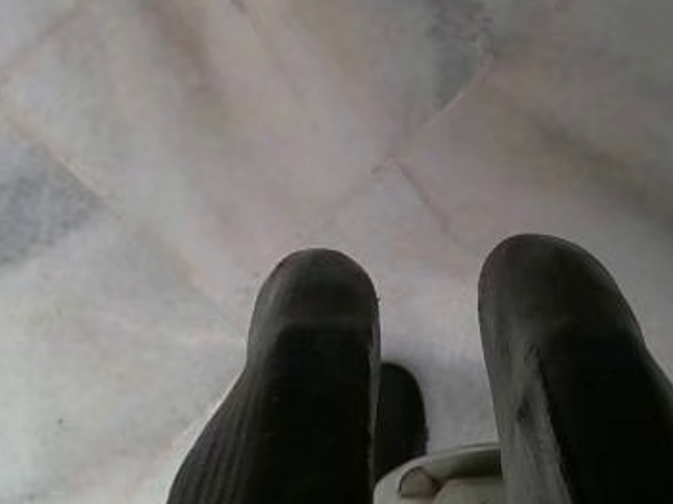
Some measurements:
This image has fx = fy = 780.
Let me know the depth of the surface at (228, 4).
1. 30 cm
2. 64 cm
2
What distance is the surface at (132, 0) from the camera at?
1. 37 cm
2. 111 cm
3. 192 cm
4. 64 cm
4
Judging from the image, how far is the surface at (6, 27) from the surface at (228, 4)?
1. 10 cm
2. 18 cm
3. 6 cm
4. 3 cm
2
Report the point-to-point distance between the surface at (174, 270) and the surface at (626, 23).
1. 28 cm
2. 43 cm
2
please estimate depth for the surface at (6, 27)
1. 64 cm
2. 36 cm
1
